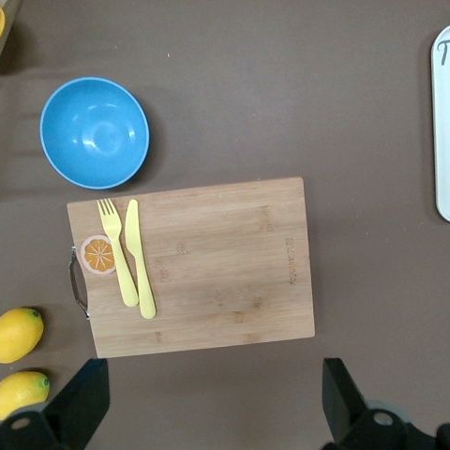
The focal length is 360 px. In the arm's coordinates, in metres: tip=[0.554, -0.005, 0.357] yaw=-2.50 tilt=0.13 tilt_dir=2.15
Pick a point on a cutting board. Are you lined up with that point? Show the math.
Cutting board: at (227, 246)
Going straight down, the gripper lands at: (233, 220)
Error right in the picture ≈ -0.010 m
Error up in the picture ≈ -0.036 m
Picture right, in the arm's axes = (cos(yaw), sin(yaw)) = (cos(-2.50), sin(-2.50)) = (-0.801, -0.598)
Picture up, in the arm's axes = (-sin(yaw), cos(yaw)) = (0.598, -0.801)
Move = error right * picture right + error up * picture up = -0.010 * (-0.801, -0.598) + (-0.036) * (0.598, -0.801) = (-0.014, 0.035) m
Target = tip + move = (0.554, -0.005) + (-0.014, 0.035) = (0.540, 0.030) m
Length of the move = sqrt((-0.014)^2 + 0.035^2) = 0.038 m
Lined up (within 0.02 m)? 0.038 >= 0.02, so no
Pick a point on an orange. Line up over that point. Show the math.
Orange: at (97, 260)
Going straight down, the gripper lands at: (233, 220)
Error right in the picture ≈ -0.192 m
Error up in the picture ≈ -0.053 m
Picture right, in the arm's axes = (cos(yaw), sin(yaw)) = (cos(-2.50), sin(-2.50)) = (-0.801, -0.598)
Picture up, in the arm's axes = (-sin(yaw), cos(yaw)) = (0.598, -0.801)
Move = error right * picture right + error up * picture up = -0.192 * (-0.801, -0.598) + (-0.053) * (0.598, -0.801) = (0.122, 0.157) m
Target = tip + move = (0.554, -0.005) + (0.122, 0.157) = (0.676, 0.152) m
Length of the move = sqrt(0.122^2 + 0.157^2) = 0.199 m
Lined up before moving (within 0.02 m)? 0.199 >= 0.02, so no
